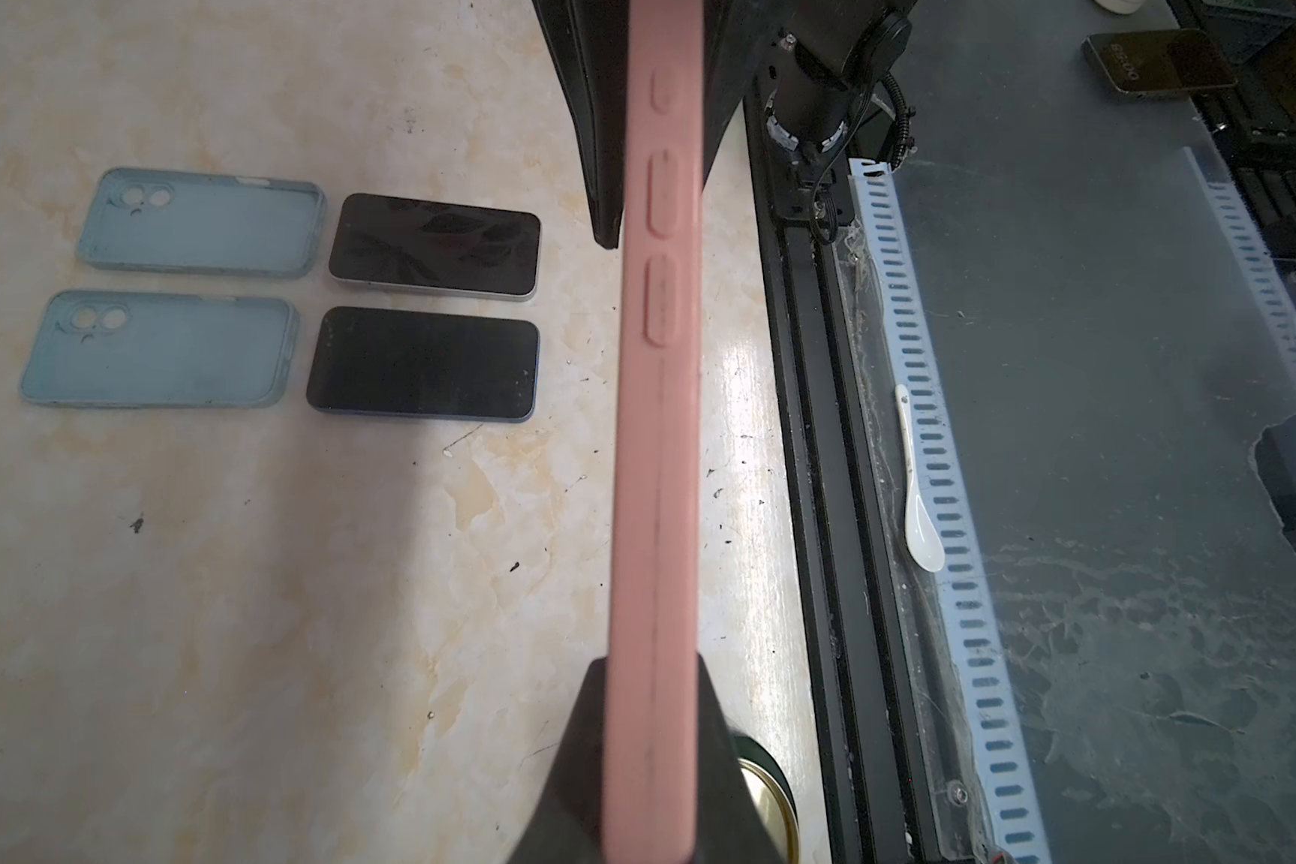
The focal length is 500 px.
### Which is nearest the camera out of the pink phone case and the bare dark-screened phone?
From the camera's viewpoint, the closer of the pink phone case and the bare dark-screened phone is the pink phone case.

